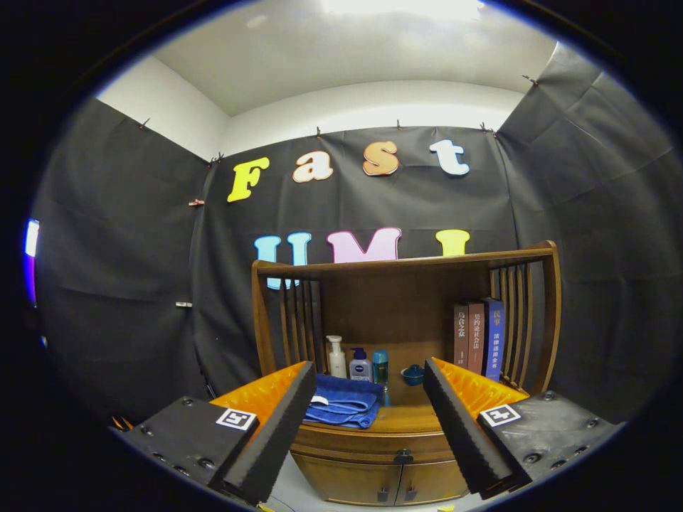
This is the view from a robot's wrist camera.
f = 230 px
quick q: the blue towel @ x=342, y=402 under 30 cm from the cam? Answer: no
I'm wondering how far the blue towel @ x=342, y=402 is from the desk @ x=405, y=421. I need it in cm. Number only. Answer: 14.3
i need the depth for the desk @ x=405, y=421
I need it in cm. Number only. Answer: 35.0
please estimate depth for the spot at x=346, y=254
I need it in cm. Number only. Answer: 114.5
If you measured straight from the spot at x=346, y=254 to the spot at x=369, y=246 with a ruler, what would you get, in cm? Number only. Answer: 12.5
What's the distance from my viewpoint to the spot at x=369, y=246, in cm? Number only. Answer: 113.9
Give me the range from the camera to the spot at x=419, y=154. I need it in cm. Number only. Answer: 130.4
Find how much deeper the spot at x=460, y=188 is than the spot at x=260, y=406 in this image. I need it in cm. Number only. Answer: 107.8
